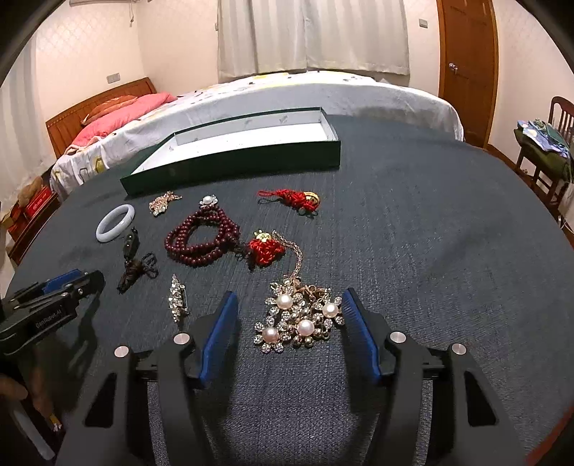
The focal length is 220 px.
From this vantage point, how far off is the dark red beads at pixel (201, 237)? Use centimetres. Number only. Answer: 19.1
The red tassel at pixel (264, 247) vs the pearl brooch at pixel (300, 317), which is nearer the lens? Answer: pearl brooch
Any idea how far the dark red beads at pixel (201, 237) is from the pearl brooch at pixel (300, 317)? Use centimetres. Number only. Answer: 12.1
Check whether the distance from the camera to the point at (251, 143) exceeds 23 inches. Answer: no
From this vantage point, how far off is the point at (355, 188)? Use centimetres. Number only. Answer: 22.0
